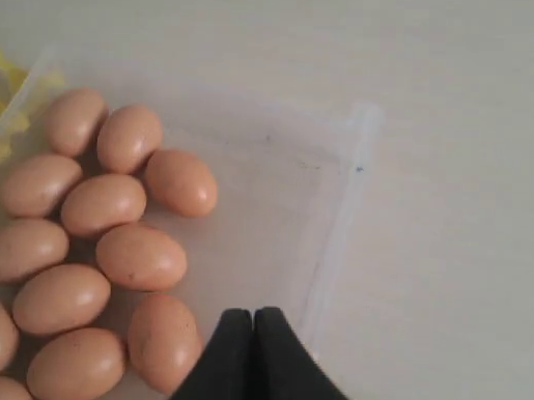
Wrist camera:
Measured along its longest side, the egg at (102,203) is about 5.7 cm.
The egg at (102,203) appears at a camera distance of 33.4 cm.
